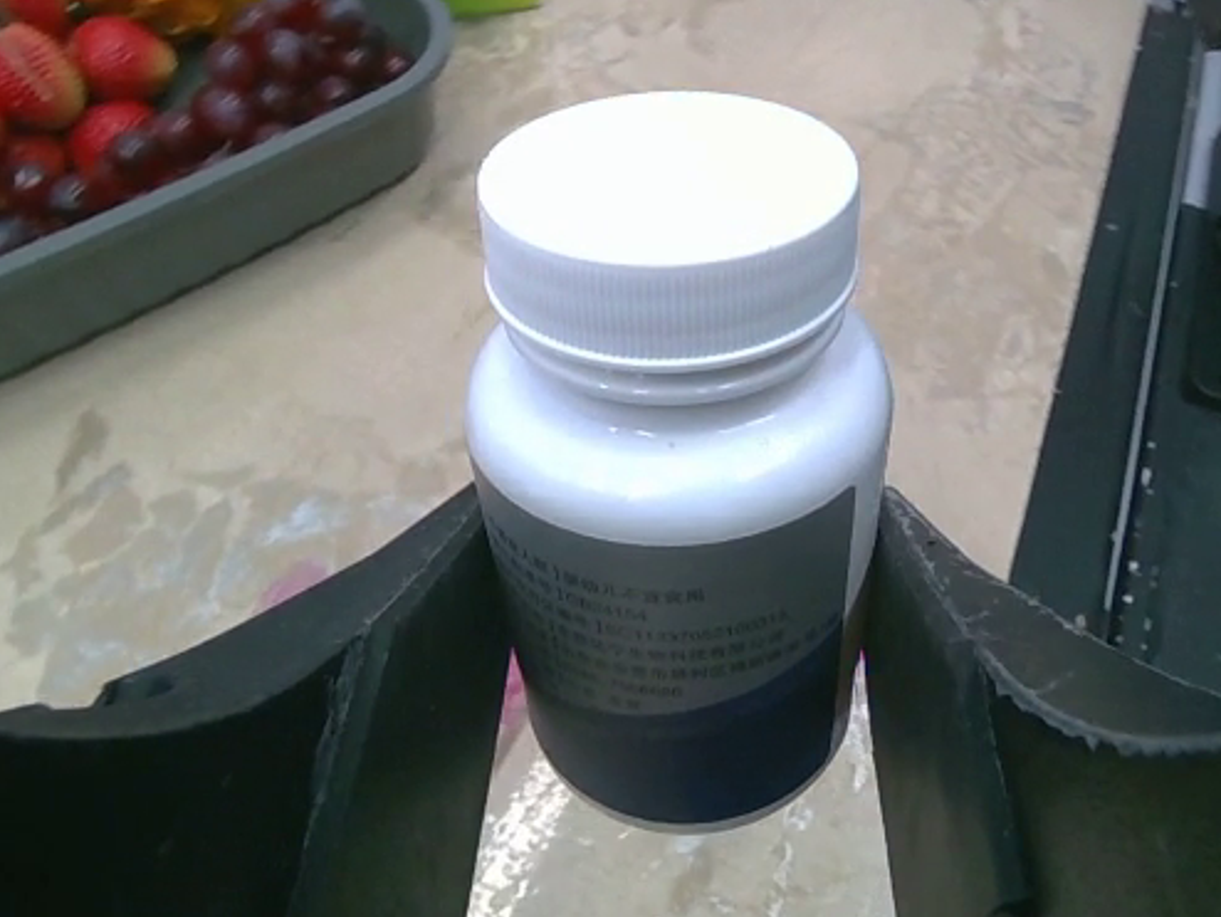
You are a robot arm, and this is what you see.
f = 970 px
Prompt: How far should the jaws open to grab the small white pill bottle? Roughly is fine. Reply in plain English.
Response: 4 cm

Prompt: Out of the grey fruit tray and the small white pill bottle, which one is the farther away? Reply in plain English.
Response: Looks like the grey fruit tray.

Prompt: Could you tell me the width of the white ribbed cap? Roughly is fine. Reply in plain English.
Response: About 4 cm.

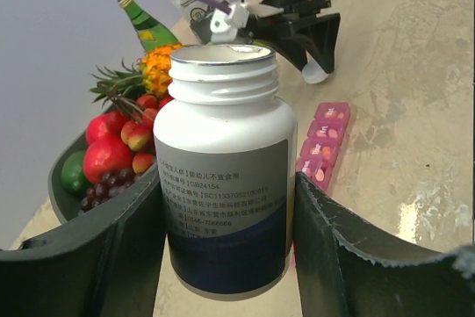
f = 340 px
Prompt: How far should the jaws open to grab the white bottle? Roughly is fine. Reply in plain English.
Response: 5 cm

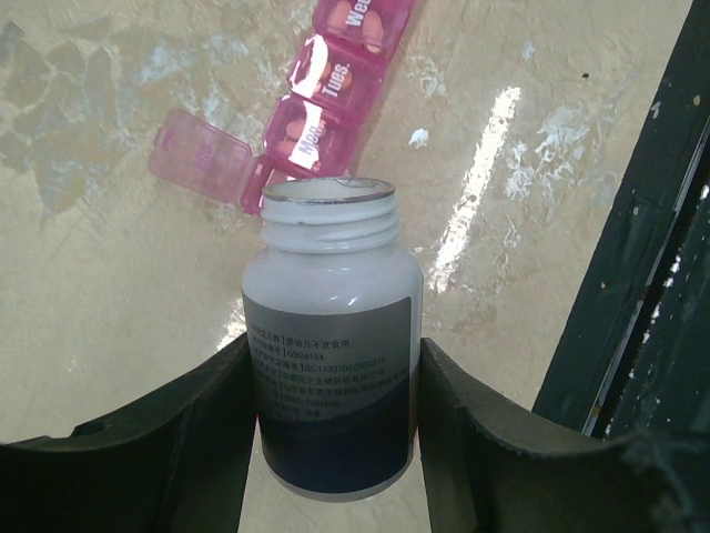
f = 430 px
Prompt: How far should the jaws open to grab the lid located at (195, 156)? Roughly is fine. Reply in plain English.
Response: 3 cm

